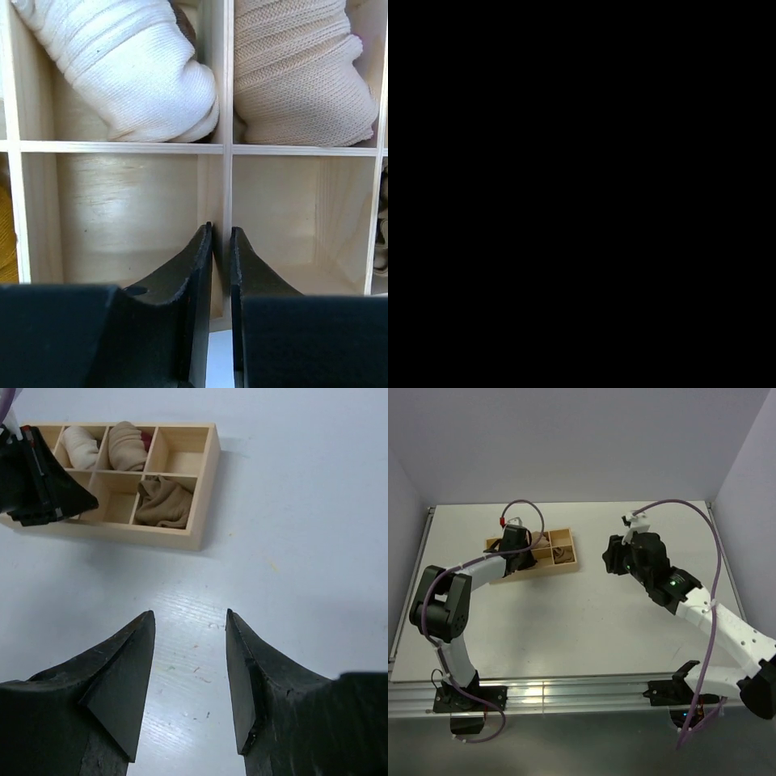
With respect to the gripper tips, the lateral displacement of the wooden box at pixel x=302, y=149 is 1.3 inches to the right.
Only counting the approach direction, the wooden box at pixel x=302, y=149 is forward of the fingertip plane by 0.9 inches.
